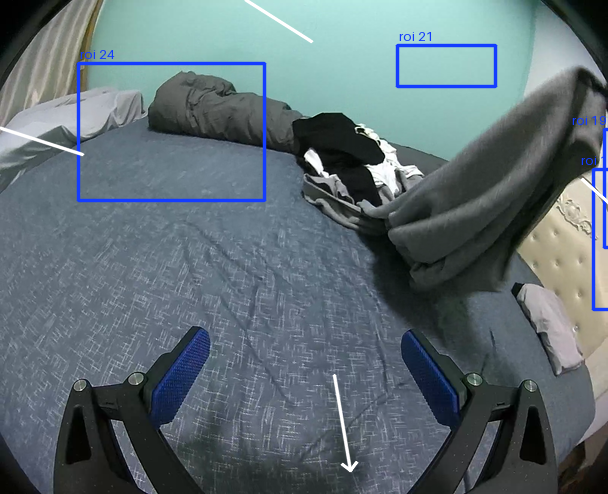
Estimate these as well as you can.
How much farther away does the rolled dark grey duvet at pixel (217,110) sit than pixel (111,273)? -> 43.5 cm
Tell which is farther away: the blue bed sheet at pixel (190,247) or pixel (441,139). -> pixel (441,139)
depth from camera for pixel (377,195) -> 56.4 cm
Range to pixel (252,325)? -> 25.7 cm
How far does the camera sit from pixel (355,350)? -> 27.5 cm
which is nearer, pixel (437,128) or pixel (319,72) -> pixel (319,72)
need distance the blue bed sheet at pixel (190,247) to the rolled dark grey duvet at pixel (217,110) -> 62.5 cm
